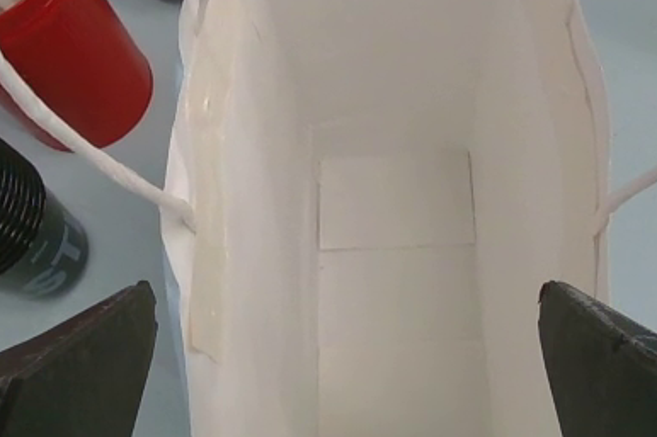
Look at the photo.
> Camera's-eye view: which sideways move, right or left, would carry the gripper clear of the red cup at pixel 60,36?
right
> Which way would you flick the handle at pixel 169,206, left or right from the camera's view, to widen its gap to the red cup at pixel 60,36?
right
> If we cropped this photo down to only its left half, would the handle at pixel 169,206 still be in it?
yes
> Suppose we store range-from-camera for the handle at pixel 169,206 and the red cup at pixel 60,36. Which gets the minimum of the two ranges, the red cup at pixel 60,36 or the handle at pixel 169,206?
the handle
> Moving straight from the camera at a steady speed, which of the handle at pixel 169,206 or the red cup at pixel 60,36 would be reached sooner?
the handle
